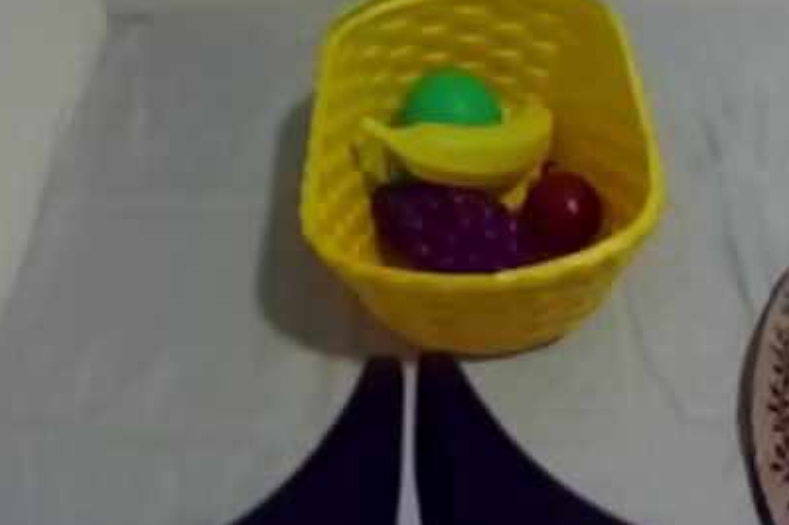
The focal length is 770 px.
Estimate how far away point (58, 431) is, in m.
0.44
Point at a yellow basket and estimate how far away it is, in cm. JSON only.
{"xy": [488, 304], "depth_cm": 36.2}
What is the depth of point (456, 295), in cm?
35.3
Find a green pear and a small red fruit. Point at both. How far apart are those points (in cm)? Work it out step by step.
Green pear: pixel (448, 99), depth ≈ 48.9 cm
Small red fruit: pixel (565, 212), depth ≈ 45.7 cm
Offset across the image ≈ 9.9 cm
Depth offset = 48.9 - 45.7 = 3.2 cm
Distance = sqrt(offset across the image^2 + depth offset^2) = sqrt(9.9^2 + 3.2^2) = 10.4 cm
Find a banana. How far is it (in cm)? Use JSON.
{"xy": [462, 149], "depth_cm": 44.7}
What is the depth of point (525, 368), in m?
0.43
